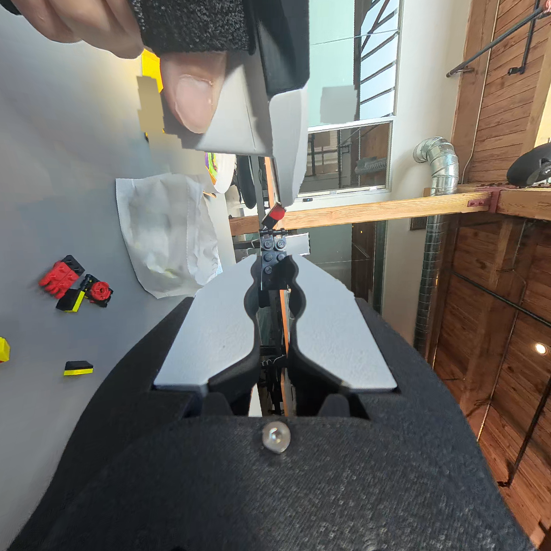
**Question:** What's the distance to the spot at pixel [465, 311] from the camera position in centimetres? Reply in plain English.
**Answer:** In camera coordinates, the spot at pixel [465, 311] has a depth of 364 cm.

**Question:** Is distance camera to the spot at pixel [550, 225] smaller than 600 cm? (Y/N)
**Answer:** Y.

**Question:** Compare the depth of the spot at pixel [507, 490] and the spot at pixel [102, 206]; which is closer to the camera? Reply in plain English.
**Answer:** Between the spot at pixel [507, 490] and the spot at pixel [102, 206], the one closer to the camera is the spot at pixel [102, 206].

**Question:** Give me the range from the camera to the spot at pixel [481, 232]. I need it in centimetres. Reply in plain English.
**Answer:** The image puts the spot at pixel [481, 232] at a depth of 326 cm.

